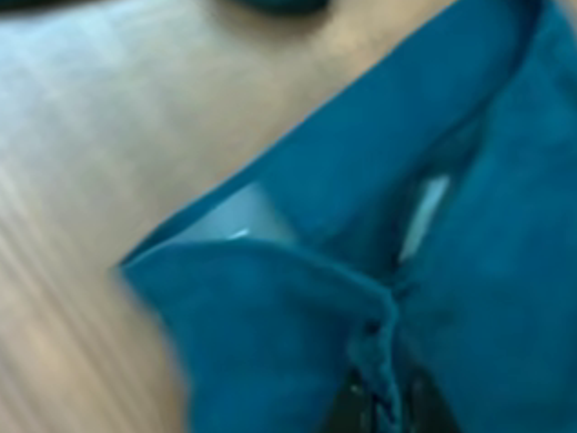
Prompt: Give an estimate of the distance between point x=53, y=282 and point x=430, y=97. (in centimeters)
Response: 15.7 centimeters.

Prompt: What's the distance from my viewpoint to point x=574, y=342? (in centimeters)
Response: 26.3 centimeters.

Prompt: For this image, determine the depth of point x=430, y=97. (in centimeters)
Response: 24.0 centimeters.

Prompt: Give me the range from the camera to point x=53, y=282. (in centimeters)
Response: 21.9 centimeters.

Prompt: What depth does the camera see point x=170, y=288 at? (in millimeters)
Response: 222 millimeters.

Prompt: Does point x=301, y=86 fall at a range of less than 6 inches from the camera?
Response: No.

